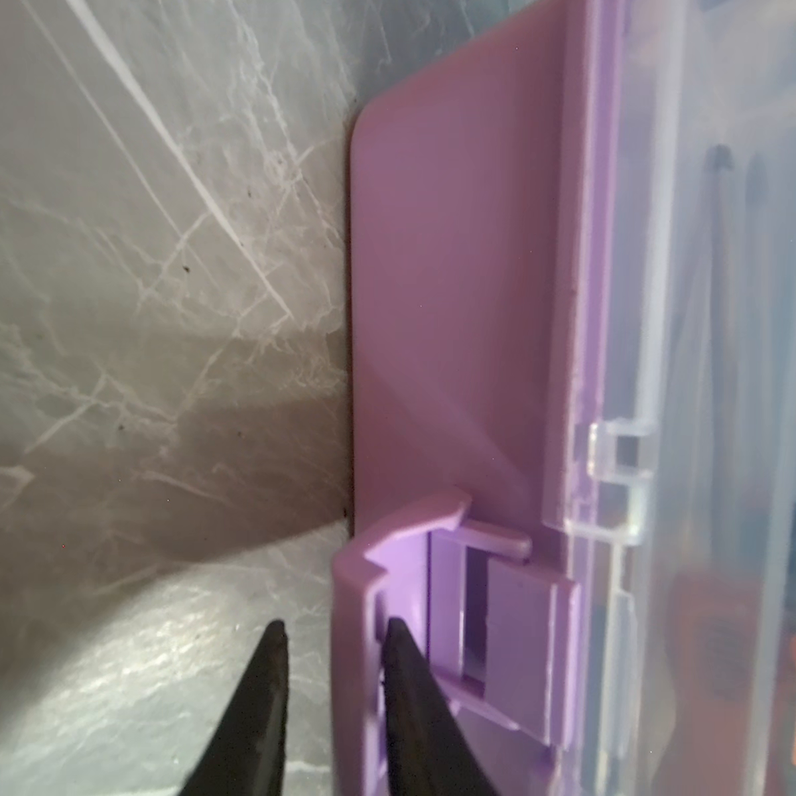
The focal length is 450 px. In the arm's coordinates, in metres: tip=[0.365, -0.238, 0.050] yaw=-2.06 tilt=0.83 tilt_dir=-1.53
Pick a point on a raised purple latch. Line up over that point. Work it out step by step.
Raised purple latch: pixel (353, 586)
Spot straight below the gripper: (333, 648)
Gap right in the image ≈ -0.004 m
Gap up in the image ≈ 0.017 m
Image right, in the arm's axes = (cos(yaw), sin(yaw)) = (cos(-2.06), sin(-2.06)) = (-0.470, -0.883)
Image up, in the arm's axes = (-sin(yaw), cos(yaw)) = (0.883, -0.470)
Move = gap right × image right + gap up × image up = -0.004 × (-0.470, -0.883) + 0.017 × (0.883, -0.470) = (0.017, -0.004) m
New position = tip + move = (0.365, -0.238) + (0.017, -0.004) = (0.382, -0.242) m
Length of the move = √(0.017² + (-0.004)²) = 0.017 m
Lined up to begin with (within 0.02 m)? 0.017 < 0.02, so yes
